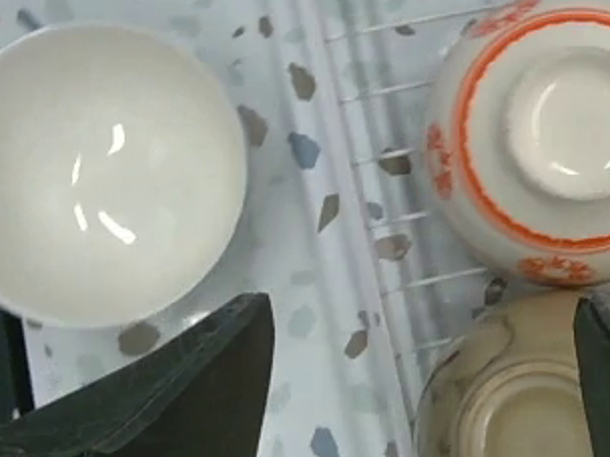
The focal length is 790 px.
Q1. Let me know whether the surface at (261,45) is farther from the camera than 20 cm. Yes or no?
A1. yes

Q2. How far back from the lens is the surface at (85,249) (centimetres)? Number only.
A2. 37.3

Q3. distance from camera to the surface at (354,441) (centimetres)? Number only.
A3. 35.4

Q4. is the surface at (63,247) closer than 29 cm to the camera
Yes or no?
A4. no

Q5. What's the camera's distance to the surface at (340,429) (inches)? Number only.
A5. 14.0

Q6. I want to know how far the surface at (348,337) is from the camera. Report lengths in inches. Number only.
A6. 14.1

